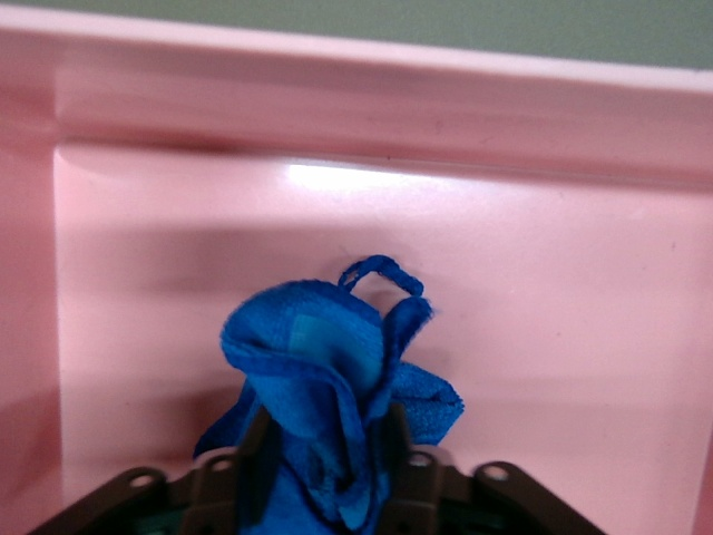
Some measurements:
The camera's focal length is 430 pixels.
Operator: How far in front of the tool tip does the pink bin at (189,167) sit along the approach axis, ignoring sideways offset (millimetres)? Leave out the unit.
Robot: 20
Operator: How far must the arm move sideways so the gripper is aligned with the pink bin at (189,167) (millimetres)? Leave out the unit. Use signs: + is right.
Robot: -57
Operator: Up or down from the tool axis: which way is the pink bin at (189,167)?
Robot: up
